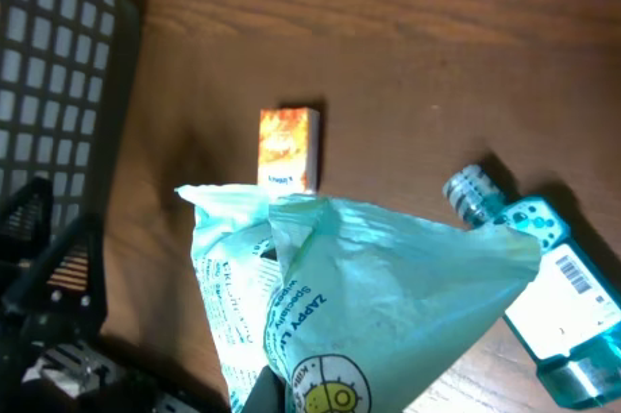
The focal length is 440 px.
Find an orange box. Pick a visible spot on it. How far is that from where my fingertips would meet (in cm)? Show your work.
Where the fingertips would meet: pixel (307, 399), depth ≈ 9.5 cm
Orange box: pixel (289, 124), depth ≈ 38.0 cm
Forward = object depth − fingertip depth = 38.0 − 9.5 = 28.5 cm
Right of the fingertips ≈ -1.6 cm
Down from the fingertips ≈ -13.3 cm
Total distance = √(forward² + right² + down²) = √(28.5² + (-1.6)² + (-13.3)²) = 31.5 cm
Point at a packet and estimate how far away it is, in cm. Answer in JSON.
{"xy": [355, 292], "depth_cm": 7.9}
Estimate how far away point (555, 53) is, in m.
0.307
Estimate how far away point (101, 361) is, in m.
0.515
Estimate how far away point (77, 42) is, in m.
0.434
